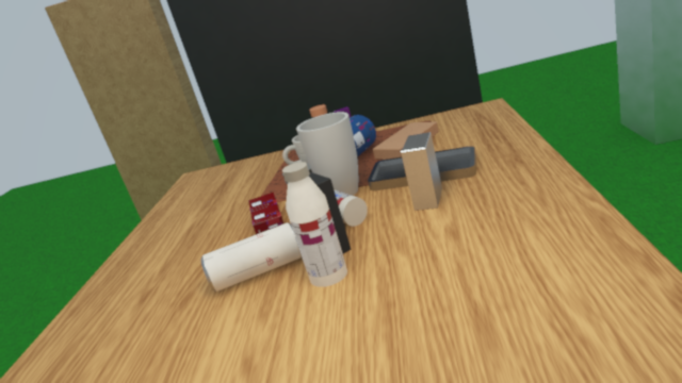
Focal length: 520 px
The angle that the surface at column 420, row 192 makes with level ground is 90 deg.
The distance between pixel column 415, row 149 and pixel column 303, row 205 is 21 cm.
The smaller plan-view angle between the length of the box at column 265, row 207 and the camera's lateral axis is 77 deg.
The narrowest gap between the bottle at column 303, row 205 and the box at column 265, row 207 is 13 cm.
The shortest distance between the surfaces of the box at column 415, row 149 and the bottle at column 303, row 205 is 16 cm.
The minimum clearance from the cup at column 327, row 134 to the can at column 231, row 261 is 14 cm.
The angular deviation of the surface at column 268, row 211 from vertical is 90 deg.
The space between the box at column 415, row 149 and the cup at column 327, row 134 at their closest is 10 cm.
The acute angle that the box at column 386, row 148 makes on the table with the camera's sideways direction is 51 deg.
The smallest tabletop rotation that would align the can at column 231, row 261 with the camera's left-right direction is 19 deg.
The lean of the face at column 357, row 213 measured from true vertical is 0 deg.
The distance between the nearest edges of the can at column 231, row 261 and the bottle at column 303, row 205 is 3 cm.
